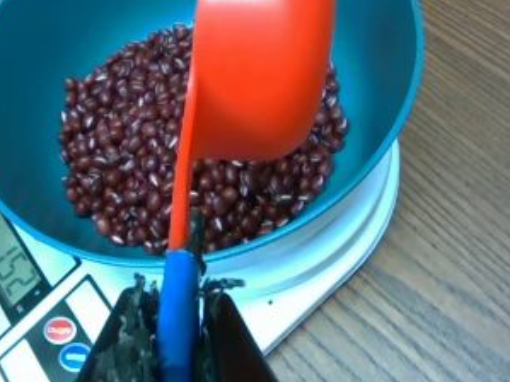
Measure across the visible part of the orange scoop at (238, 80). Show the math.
True size ≈ 2.9 cm
Edges: (190, 75), (321, 91)
Size in pixels = √((321 − 190)² + (91 − 75)²) = 132 px
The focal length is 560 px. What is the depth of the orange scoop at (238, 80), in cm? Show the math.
Distance from the camera = focal length × true size / size in pixels = 560 × 2.9 / 132 = 12.3 cm
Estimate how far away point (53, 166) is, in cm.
23.5
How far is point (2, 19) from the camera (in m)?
0.230
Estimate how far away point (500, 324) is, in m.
0.221
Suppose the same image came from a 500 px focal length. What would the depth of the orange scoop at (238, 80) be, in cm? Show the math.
Distance from the camera = focal length × true size / size in pixels = 500 × 2.9 / 132 = 11.0 cm
